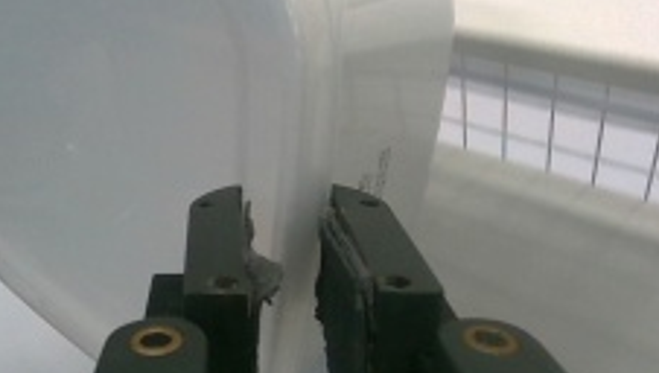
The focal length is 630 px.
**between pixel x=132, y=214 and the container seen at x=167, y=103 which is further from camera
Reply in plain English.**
That would be pixel x=132, y=214.

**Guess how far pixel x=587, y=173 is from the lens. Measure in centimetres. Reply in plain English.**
Pixel x=587, y=173 sits about 39.5 cm away.

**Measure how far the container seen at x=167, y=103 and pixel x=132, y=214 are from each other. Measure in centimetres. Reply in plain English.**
approx 3.6 cm

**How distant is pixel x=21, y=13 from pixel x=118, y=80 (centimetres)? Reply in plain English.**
About 3.6 cm, straight-line.

